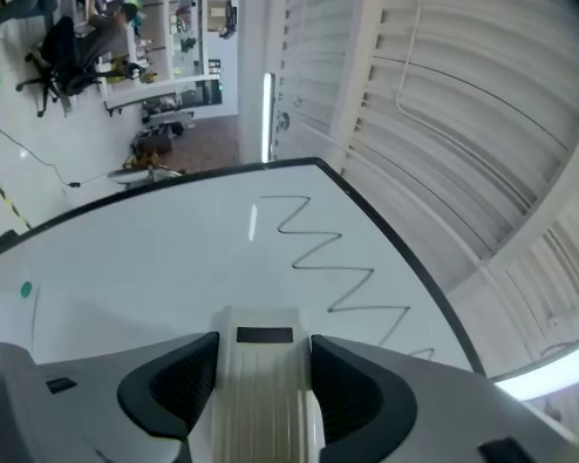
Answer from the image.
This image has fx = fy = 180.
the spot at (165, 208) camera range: 20 centimeters.
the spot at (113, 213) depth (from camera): 17 centimeters.
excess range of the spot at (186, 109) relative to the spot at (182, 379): 611 centimeters.
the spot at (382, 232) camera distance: 24 centimeters.
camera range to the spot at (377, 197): 164 centimeters.
